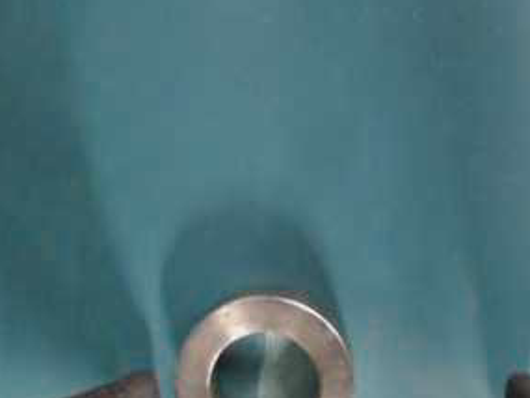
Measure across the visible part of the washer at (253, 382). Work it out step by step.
True size: about 2.4 cm
Endpoints: (177, 382), (352, 382)
Size in pixels = 352 - 177 = 175 px
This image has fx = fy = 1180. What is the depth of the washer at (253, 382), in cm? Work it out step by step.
Distance from the camera = focal length * true size / size in pixels = 1180 * 2.4 / 175 = 16.2 cm
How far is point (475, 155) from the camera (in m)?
0.153
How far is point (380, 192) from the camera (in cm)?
15.3
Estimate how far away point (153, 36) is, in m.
0.148
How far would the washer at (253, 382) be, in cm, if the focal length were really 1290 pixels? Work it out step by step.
Distance from the camera = focal length * true size / size in pixels = 1290 * 2.4 / 175 = 17.7 cm
